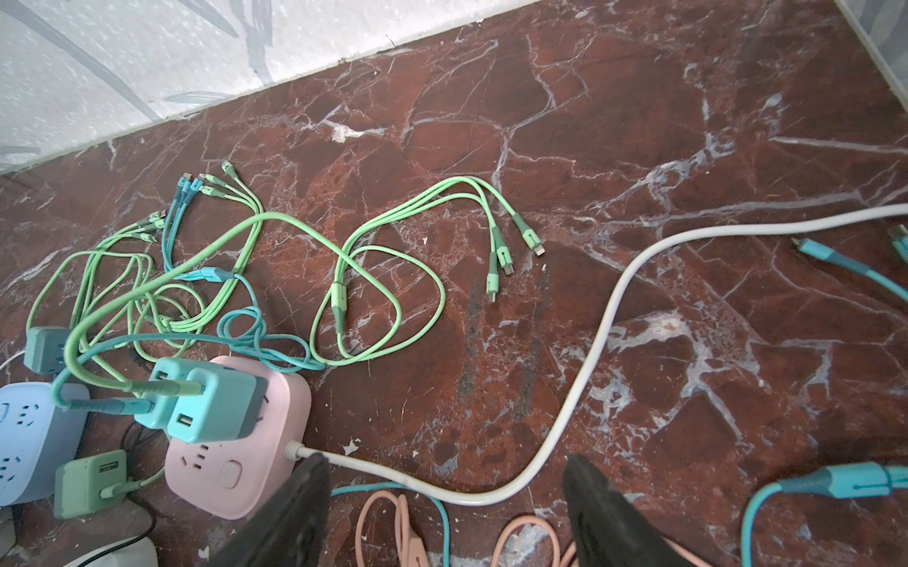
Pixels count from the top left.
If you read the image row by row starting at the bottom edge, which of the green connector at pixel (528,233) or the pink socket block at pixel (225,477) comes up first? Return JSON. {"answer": "the pink socket block"}
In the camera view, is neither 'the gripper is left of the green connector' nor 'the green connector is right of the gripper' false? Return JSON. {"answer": "yes"}
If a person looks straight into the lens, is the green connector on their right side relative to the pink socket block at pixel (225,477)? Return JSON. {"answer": "no"}
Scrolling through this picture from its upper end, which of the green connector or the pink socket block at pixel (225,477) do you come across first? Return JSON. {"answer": "the green connector"}
